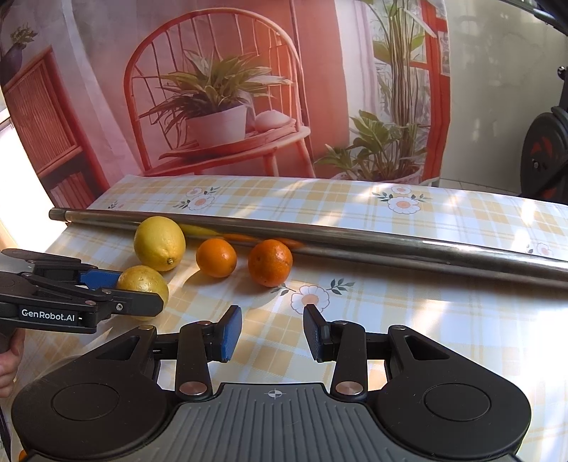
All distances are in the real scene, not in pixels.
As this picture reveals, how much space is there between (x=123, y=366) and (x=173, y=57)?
0.598 m

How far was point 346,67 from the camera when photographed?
51.9cm

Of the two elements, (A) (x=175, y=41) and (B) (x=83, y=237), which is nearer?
(B) (x=83, y=237)

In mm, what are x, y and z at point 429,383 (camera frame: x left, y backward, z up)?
(-40, -52, -34)

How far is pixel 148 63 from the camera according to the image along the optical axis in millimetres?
421

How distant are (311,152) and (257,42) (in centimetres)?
32.0

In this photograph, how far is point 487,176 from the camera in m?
0.941

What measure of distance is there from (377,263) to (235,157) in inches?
19.48

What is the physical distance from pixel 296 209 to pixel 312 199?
2.7 cm

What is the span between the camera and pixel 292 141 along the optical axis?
2.062 ft

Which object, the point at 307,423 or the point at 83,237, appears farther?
the point at 83,237

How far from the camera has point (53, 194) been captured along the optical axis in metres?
0.530

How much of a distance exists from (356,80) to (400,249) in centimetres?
55.9

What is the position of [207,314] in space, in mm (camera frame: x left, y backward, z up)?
(56, -219, -57)

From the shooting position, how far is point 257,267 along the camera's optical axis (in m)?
0.217

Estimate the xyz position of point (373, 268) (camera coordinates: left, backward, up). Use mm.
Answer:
(-88, -219, -18)

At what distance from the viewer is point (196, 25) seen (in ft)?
1.282

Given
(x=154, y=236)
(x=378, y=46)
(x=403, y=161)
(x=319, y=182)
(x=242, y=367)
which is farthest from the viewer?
(x=403, y=161)

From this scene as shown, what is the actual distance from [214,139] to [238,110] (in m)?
0.090

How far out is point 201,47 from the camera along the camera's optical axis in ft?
1.403

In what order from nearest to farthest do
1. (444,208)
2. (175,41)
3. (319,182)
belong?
(444,208) → (319,182) → (175,41)

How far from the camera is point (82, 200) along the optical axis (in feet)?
1.879

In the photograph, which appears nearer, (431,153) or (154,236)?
(154,236)
